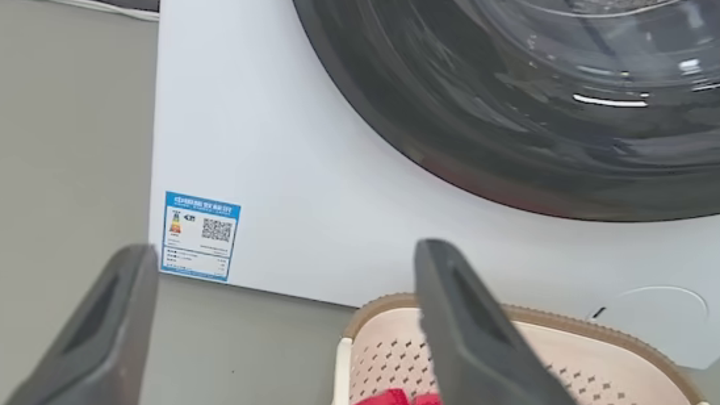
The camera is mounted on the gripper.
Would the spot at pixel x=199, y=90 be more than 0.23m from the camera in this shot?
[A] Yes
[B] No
[A] Yes
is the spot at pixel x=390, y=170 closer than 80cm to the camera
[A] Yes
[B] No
[A] Yes
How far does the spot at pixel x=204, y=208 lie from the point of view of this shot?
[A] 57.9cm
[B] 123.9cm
[A] 57.9cm
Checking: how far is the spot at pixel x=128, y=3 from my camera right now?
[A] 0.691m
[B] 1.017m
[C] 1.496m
[B] 1.017m
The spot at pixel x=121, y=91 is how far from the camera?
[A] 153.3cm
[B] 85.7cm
[B] 85.7cm
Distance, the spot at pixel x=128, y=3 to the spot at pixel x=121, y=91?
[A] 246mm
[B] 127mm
[A] 246mm
